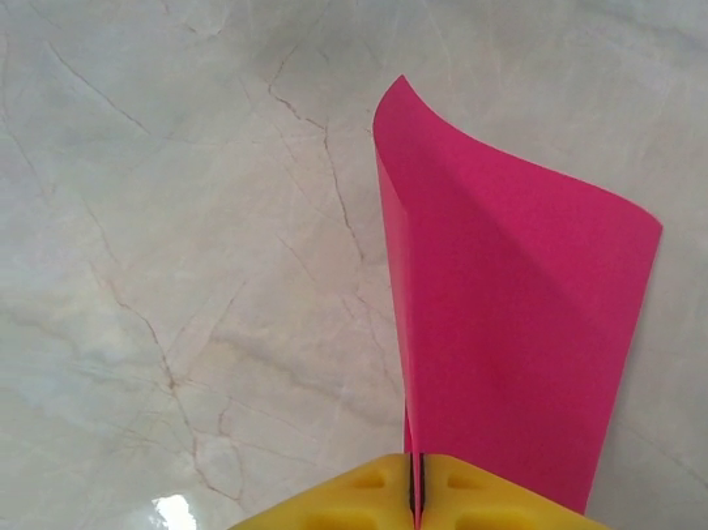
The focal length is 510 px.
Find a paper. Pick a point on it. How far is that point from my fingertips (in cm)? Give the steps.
Where the fingertips would meet: at (419, 484), depth ~ 9.3 cm
Paper: at (520, 264), depth ~ 15.4 cm
Ahead = object depth - fingertip depth = 15.4 - 9.3 = 6.1 cm
Right of the fingertips ~ 3.1 cm
Down from the fingertips ~ -4.3 cm
Straight-line distance = sqrt(ahead**2 + right**2 + down**2) = sqrt(6.1**2 + 3.1**2 + (-4.3)**2) = 8.1 cm
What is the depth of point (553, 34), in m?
0.200
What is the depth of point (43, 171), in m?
0.197
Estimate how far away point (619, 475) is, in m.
0.125
